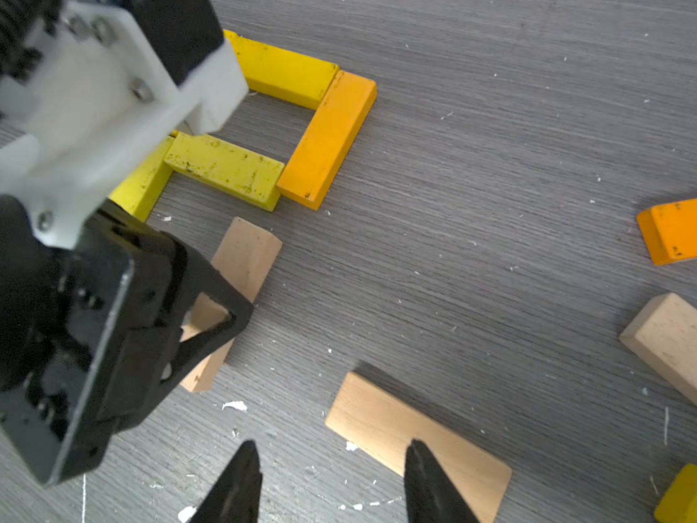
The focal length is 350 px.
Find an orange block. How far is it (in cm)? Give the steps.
Location: (306, 177)
Edges: (295, 200), (359, 76)
Size in pixels = √((359 − 295)² + (200 − 76)²) = 140 px
True size ≈ 9.4 cm
Depth = focal length × true size ÷ size in pixels = 350 × 9.4 ÷ 140 = 23.5 cm
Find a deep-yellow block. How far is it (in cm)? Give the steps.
Location: (217, 162)
Edges: (217, 188), (235, 145)
Size in pixels = √((235 − 217)² + (188 − 145)²) = 47 px
True size ≈ 3.2 cm
Depth = focal length × true size ÷ size in pixels = 350 × 3.2 ÷ 47 = 23.8 cm
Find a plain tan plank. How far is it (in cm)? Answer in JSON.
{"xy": [372, 418], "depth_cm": 18.0}
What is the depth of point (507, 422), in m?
0.181
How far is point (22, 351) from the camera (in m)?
0.097
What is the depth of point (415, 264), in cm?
21.3
